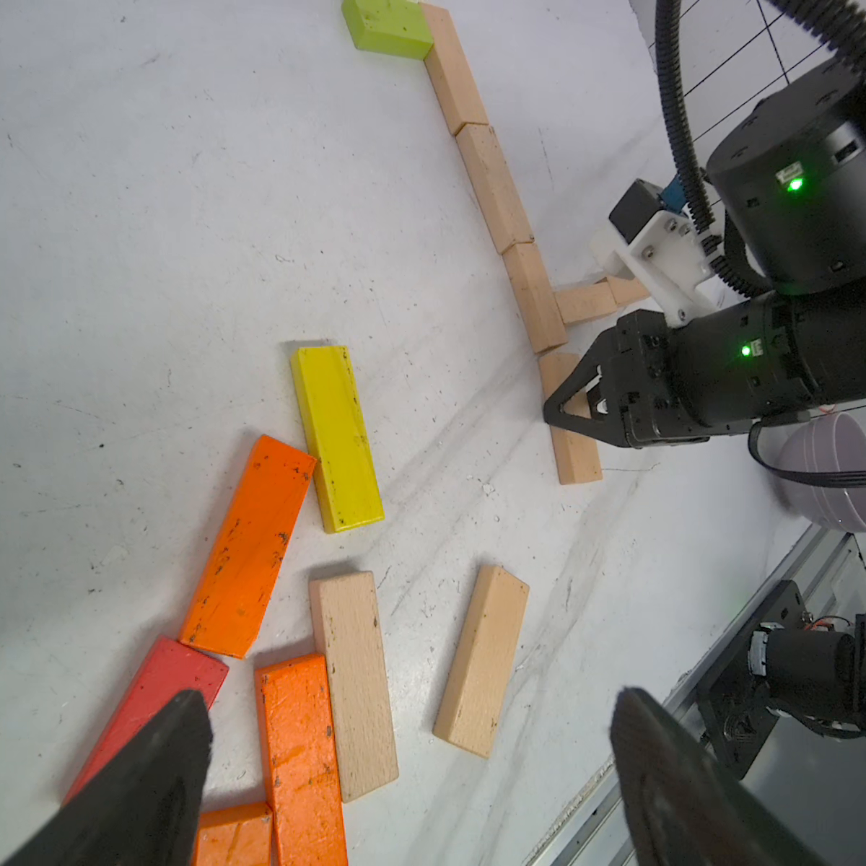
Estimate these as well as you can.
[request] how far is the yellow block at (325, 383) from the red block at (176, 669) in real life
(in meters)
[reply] 0.134 meters.
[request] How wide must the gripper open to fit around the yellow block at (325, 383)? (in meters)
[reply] 0.031 meters.
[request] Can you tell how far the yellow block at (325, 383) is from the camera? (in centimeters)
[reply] 24.8 centimeters.
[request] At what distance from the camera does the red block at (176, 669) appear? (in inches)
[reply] 7.4 inches.
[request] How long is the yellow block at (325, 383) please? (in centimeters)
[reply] 8.7 centimeters.
